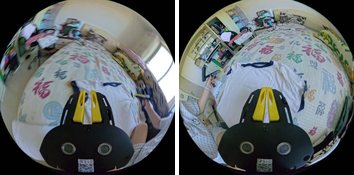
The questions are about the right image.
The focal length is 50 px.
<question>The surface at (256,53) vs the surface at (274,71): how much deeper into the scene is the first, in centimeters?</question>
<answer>11.9 cm.</answer>
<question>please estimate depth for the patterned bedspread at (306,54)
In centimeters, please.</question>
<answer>It's 25.7 cm away.</answer>
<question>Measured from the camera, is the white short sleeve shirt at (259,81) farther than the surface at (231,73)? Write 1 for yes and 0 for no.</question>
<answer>0</answer>
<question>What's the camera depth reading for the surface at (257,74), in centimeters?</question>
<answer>Somewhere near 32.6 cm.</answer>
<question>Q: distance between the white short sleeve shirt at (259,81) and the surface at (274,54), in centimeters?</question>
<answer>It comes to 24.6 cm.</answer>
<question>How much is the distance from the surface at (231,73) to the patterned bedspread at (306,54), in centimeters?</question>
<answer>My estimate is 69.5 cm.</answer>
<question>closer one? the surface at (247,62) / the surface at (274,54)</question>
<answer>The surface at (274,54) is nearer.</answer>
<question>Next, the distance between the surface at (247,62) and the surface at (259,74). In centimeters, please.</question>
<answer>Straight line: 21.7 cm.</answer>
